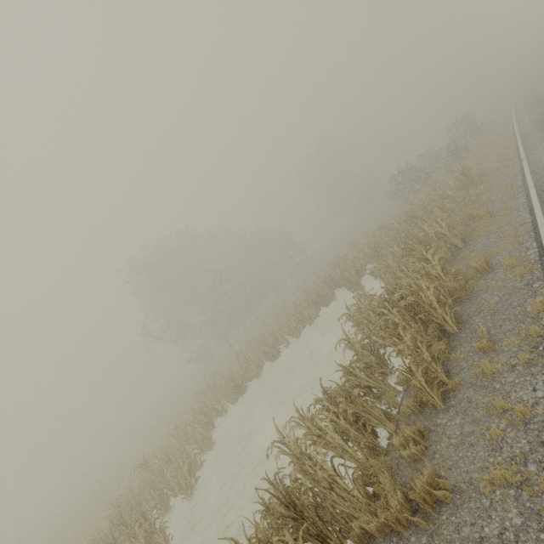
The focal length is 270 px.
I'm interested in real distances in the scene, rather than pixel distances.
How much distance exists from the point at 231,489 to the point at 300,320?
36.7 feet

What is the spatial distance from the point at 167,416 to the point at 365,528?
3034 cm

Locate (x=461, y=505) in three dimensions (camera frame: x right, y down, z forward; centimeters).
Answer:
(277, 341, 397)

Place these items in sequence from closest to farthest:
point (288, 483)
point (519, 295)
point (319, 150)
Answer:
point (519, 295)
point (288, 483)
point (319, 150)

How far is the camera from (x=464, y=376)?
5.79 m

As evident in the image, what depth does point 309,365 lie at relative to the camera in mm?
14977

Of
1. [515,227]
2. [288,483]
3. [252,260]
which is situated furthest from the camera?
[252,260]

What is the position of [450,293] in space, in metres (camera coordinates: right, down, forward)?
(5.44, 0.66, 8.27)

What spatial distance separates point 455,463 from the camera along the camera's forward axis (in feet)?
14.8

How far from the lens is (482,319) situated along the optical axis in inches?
269

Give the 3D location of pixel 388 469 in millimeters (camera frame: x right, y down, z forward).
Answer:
(2198, 3743, 5152)

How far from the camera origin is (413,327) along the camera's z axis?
7254mm

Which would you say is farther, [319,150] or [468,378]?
[319,150]

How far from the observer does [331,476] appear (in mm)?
5297

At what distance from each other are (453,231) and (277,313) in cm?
2399

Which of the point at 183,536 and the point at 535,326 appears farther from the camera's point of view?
the point at 183,536

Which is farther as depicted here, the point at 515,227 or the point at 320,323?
the point at 320,323

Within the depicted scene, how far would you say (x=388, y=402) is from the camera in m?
6.93

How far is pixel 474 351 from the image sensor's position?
6152mm

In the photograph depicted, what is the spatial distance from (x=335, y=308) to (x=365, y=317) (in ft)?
31.6
